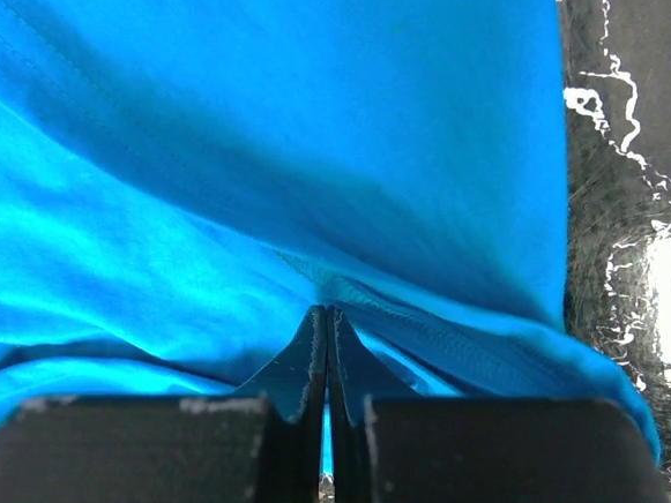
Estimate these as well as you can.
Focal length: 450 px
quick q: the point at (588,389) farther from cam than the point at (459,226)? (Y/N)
Y
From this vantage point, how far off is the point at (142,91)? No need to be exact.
0.12 meters
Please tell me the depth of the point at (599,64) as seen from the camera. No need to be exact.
0.11 meters
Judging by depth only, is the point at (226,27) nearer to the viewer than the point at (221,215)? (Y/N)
Y
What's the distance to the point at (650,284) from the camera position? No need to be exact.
0.15 meters
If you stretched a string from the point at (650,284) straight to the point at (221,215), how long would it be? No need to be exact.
0.14 meters
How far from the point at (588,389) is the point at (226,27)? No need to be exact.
0.16 meters
